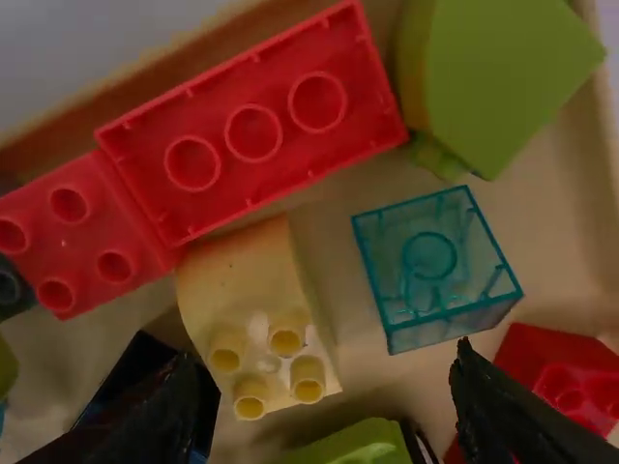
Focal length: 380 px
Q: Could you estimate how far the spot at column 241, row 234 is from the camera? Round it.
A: about 0.11 m
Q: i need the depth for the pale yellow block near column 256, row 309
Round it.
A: about 0.10 m
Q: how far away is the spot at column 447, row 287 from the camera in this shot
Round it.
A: about 0.10 m
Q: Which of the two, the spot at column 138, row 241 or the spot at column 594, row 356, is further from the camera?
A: the spot at column 594, row 356
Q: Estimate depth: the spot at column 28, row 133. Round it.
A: about 0.09 m
